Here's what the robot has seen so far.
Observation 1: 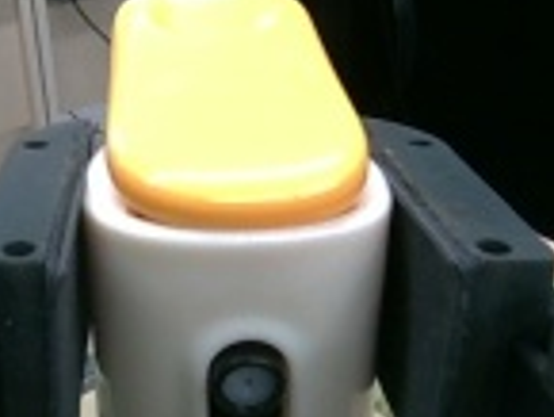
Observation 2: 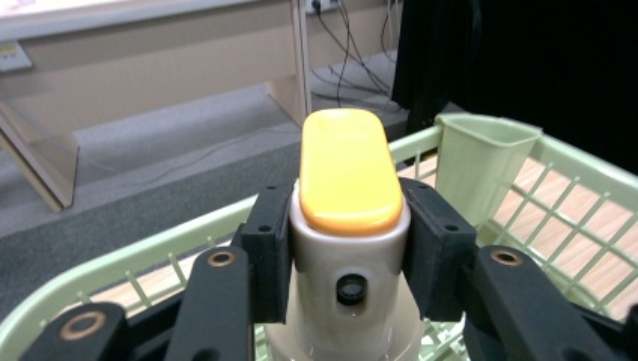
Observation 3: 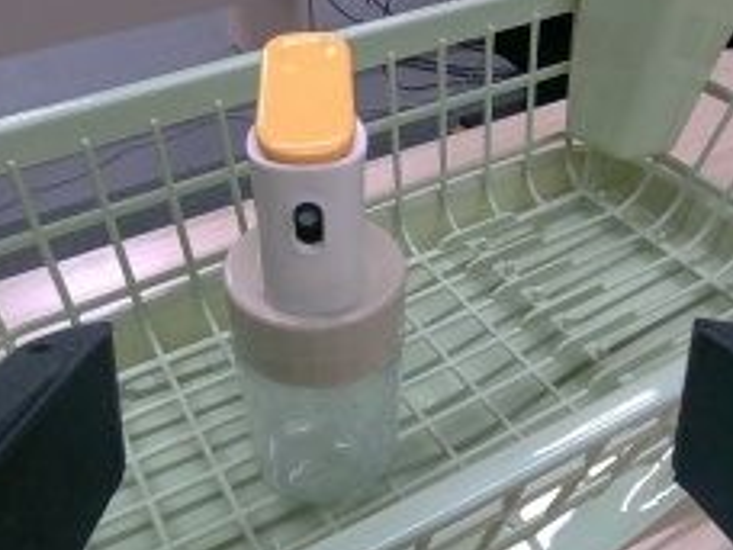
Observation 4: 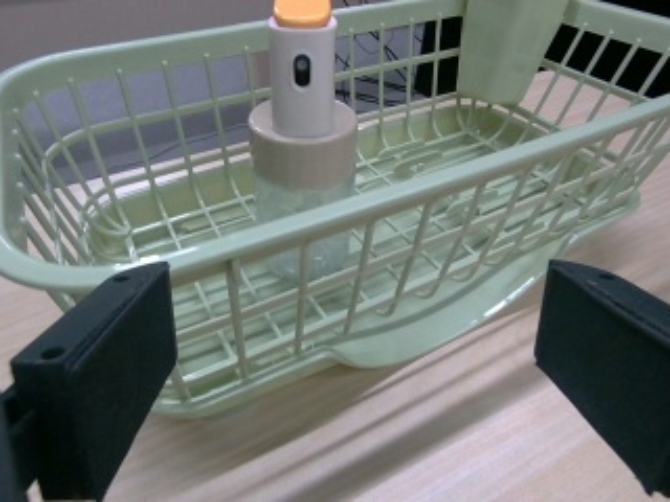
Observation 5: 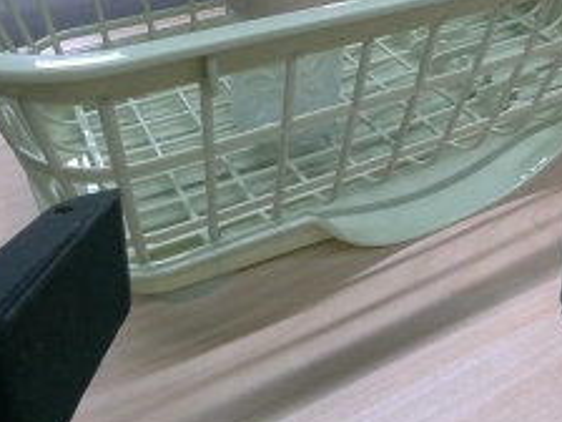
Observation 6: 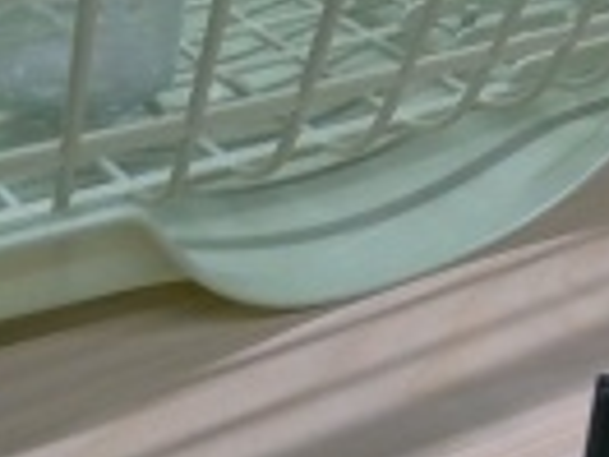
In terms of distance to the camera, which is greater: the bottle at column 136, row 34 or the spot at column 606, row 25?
The spot at column 606, row 25.
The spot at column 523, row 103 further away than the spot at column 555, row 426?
Yes.
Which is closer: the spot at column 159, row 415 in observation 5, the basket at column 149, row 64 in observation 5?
The basket at column 149, row 64 in observation 5.
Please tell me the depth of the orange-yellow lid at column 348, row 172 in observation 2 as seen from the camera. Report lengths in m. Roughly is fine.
Approx. 0.1 m.
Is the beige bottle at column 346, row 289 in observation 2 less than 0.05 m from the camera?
No.
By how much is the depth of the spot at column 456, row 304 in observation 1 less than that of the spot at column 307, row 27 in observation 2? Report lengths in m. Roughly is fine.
1.4 m.
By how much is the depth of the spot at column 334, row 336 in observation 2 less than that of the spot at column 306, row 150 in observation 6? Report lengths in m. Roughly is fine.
0.2 m.
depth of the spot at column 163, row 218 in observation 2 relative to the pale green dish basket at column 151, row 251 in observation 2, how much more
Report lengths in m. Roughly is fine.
Approx. 1.1 m.
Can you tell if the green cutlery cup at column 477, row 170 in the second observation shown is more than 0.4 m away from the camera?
No.
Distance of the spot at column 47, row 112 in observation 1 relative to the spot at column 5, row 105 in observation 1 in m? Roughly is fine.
Approx. 0.1 m.
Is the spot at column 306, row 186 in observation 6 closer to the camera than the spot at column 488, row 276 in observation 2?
No.
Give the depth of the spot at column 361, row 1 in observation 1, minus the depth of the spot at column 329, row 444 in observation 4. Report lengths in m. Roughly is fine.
1.3 m.
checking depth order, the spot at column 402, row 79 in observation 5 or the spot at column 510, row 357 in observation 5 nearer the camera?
The spot at column 510, row 357 in observation 5.
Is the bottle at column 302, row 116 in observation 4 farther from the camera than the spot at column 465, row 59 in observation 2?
No.
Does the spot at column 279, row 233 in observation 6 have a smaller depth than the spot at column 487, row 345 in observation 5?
No.
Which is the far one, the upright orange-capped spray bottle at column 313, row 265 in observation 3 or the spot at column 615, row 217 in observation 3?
The spot at column 615, row 217 in observation 3.
